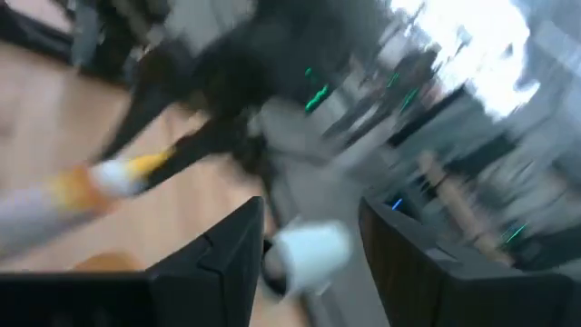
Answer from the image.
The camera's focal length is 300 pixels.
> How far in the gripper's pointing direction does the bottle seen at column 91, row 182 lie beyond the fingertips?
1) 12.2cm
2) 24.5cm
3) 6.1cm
3
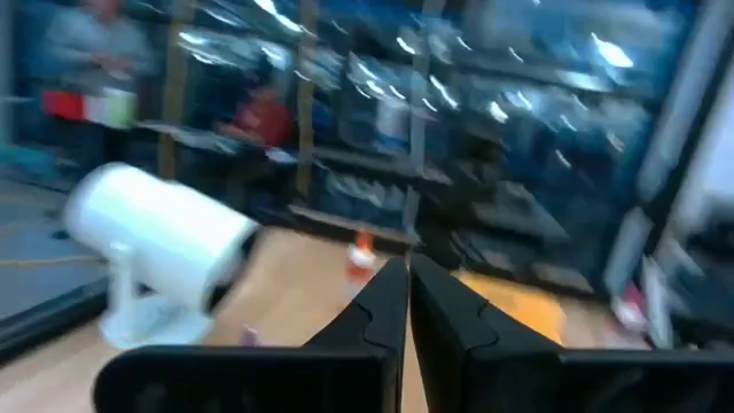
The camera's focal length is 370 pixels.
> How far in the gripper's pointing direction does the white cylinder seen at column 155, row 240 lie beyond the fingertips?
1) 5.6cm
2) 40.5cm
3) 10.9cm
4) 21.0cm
4
